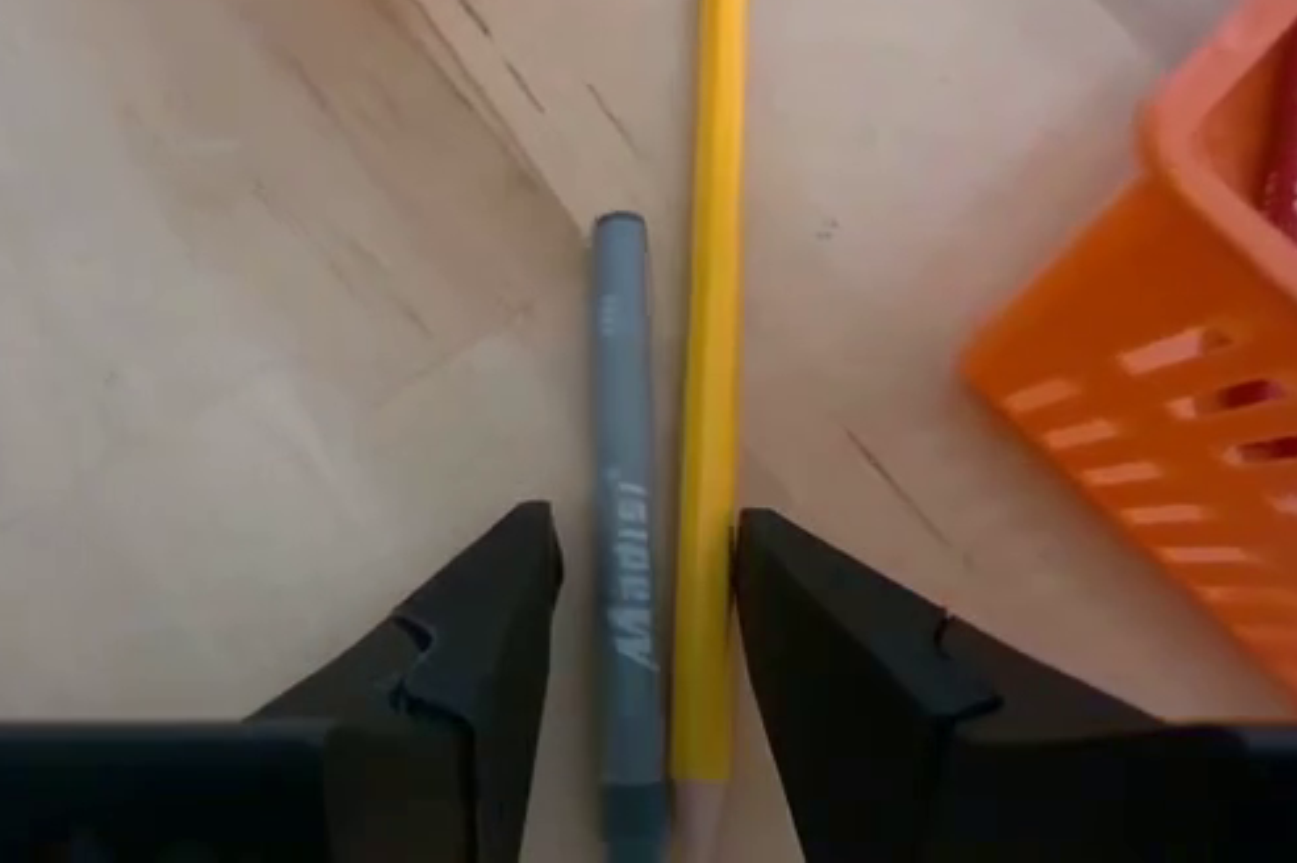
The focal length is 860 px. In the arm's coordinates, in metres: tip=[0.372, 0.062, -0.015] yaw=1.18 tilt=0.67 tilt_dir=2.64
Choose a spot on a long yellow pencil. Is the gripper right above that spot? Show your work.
Long yellow pencil: pixel (701, 682)
Going straight down, the gripper lands at: (653, 543)
Offset right in the image ≈ 0.005 m
Offset up in the image ≈ -0.016 m
Image right, in the arm's axes = (cos(yaw), sin(yaw)) = (cos(1.18), sin(1.18)) = (0.381, 0.925)
Image up, in the arm's axes = (-sin(yaw), cos(yaw)) = (-0.925, 0.381)
Move = offset right × image right + offset up × image up = 0.005 × (0.381, 0.925) + (-0.016) × (-0.925, 0.381) = (0.017, -0.001) m
New position = tip + move = (0.372, 0.062) + (0.017, -0.001) = (0.389, 0.061) m
Distance to move = √(0.017² + (-0.001)²) = 0.017 m
Lined up (within 0.02 m)? 0.017 < 0.02, so yes
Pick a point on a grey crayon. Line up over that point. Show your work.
Grey crayon: pixel (632, 682)
Going straight down, the gripper lands at: (653, 543)
Offset right in the image ≈ -0.003 m
Offset up in the image ≈ -0.016 m
Image right, in the arm's axes = (cos(yaw), sin(yaw)) = (cos(1.18), sin(1.18)) = (0.381, 0.925)
Image up, in the arm's axes = (-sin(yaw), cos(yaw)) = (-0.925, 0.381)
Move = offset right × image right + offset up × image up = -0.003 × (0.381, 0.925) + (-0.016) × (-0.925, 0.381) = (0.014, -0.009) m
New position = tip + move = (0.372, 0.062) + (0.014, -0.009) = (0.386, 0.053) m
Distance to move = √(0.014² + (-0.009)²) = 0.017 m
Already lined up (within 0.02 m)? 0.017 < 0.02, so yes
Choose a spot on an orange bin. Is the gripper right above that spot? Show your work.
Orange bin: pixel (1182, 309)
Going straight down, the gripper lands at: (653, 543)
Offset right in the image ≈ 0.051 m
Offset up in the image ≈ 0.020 m
Image right, in the arm's axes = (cos(yaw), sin(yaw)) = (cos(1.18), sin(1.18)) = (0.381, 0.925)
Image up, in the arm's axes = (-sin(yaw), cos(yaw)) = (-0.925, 0.381)
Move = offset right × image right + offset up × image up = 0.051 × (0.381, 0.925) + 0.020 × (-0.925, 0.381) = (0.001, 0.055) m
New position = tip + move = (0.372, 0.062) + (0.001, 0.055) = (0.373, 0.117) m
Distance to move = √(0.001² + 0.055²) = 0.055 m
Lined up (within 0.02 m)? 0.055 ≥ 0.02, so no
